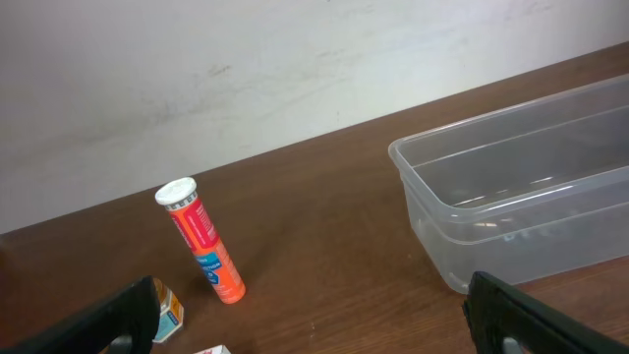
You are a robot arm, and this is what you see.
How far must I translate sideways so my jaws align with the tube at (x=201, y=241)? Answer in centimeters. 9.9cm left
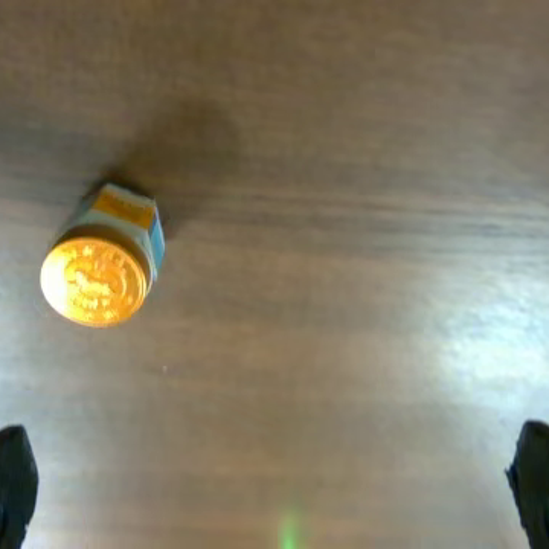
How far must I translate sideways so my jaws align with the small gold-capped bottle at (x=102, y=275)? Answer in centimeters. 6.4cm left
